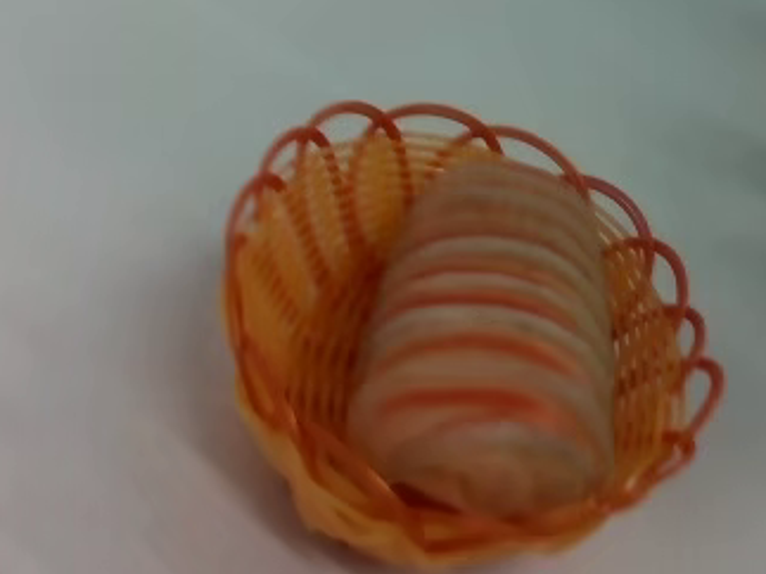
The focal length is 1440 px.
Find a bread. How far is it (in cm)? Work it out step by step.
Location: (484, 330)
Opposite edges: (372, 311), (614, 360)
Size in pixels = sqrt((614 - 372)**2 + (360 - 311)**2) = 247 px
True size ~ 6.2 cm
Depth = focal length * true size / size in pixels = 1440 * 6.2 / 247 = 36.1 cm
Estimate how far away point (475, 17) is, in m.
0.670
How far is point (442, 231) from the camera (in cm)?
39.3
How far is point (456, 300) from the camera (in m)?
0.358
